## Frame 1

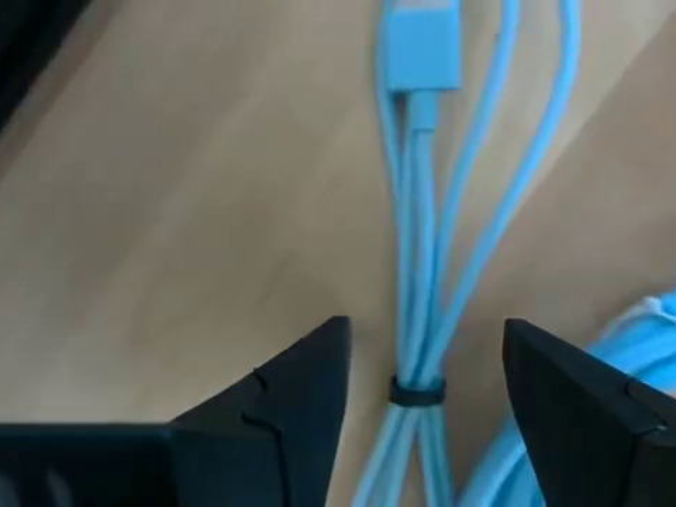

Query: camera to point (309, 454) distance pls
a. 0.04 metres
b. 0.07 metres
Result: b
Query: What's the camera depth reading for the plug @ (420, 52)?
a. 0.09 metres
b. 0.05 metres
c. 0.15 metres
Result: a
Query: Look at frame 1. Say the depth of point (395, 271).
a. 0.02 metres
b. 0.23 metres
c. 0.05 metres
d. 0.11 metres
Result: d
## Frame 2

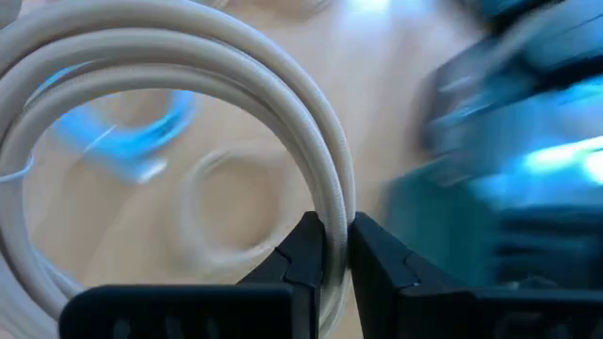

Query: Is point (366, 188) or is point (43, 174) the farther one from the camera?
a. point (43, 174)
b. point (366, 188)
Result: b
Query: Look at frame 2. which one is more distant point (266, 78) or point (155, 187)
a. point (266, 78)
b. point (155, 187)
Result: b
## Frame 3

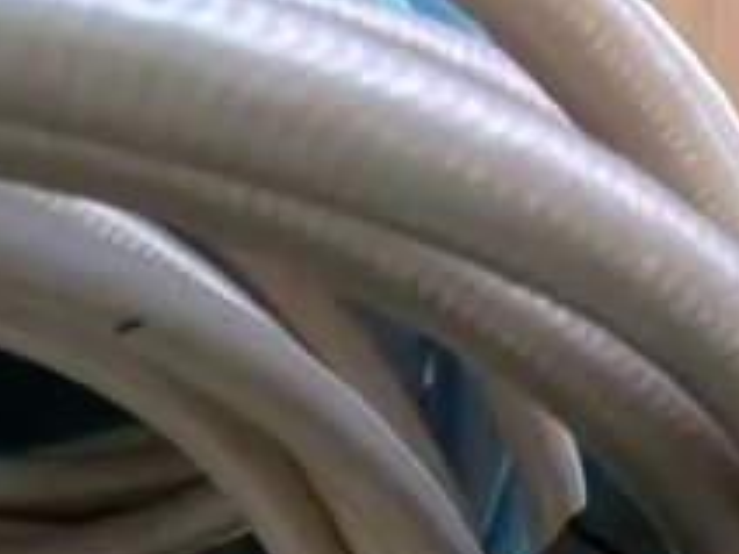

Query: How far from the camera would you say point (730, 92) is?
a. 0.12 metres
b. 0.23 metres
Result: b
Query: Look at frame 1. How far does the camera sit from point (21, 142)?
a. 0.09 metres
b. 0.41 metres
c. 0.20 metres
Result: a
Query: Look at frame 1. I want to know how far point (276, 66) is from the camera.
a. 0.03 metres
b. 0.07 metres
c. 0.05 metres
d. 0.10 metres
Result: d
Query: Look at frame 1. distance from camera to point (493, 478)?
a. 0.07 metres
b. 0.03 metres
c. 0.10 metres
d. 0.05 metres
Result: c
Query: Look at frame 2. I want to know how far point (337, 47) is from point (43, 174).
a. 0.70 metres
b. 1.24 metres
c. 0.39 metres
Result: c
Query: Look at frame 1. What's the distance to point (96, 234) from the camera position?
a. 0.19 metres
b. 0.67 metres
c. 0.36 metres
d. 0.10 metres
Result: d
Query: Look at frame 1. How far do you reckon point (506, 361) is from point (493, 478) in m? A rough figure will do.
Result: 0.03 metres.
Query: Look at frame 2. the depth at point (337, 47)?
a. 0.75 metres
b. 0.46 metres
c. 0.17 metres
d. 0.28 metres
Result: b
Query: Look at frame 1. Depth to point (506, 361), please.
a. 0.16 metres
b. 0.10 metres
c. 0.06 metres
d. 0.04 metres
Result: b
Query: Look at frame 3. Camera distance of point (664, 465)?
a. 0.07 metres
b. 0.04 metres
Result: a
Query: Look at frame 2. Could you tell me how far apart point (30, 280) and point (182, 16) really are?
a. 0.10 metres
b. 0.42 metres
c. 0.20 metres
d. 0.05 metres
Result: a
